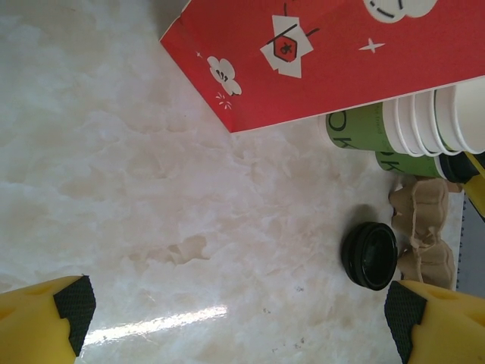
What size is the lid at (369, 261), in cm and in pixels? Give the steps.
Actual span ≈ 8.8 cm
Opposite edges: (369, 221), (369, 288)
Span in pixels = 288 − 221 = 67 px
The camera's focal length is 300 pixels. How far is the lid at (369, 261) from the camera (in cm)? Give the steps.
Distance = focal length × actual span / span in pixels = 300 × 8.8 / 67 = 39.4 cm
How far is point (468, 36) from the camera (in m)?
0.116
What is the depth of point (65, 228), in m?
0.237
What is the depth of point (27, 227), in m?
0.224
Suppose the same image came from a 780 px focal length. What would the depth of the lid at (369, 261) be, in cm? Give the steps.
Distance = focal length × actual span / span in pixels = 780 × 8.8 / 67 = 102.4 cm
